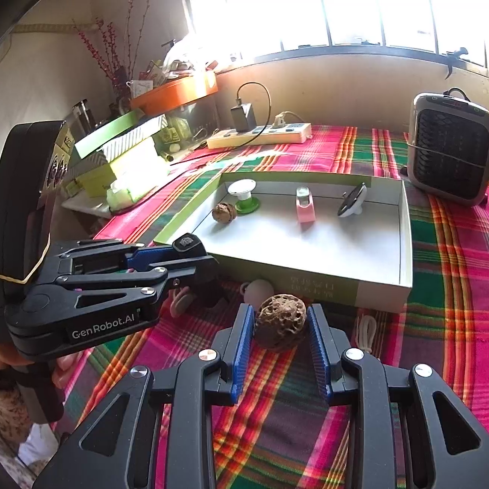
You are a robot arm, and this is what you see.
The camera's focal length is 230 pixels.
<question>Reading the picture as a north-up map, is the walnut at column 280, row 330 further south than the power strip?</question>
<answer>Yes</answer>
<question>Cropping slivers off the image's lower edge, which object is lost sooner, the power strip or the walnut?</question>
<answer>The walnut</answer>
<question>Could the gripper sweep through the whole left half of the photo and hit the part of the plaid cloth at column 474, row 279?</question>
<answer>No</answer>
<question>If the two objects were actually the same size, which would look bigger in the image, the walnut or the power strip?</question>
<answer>The walnut</answer>
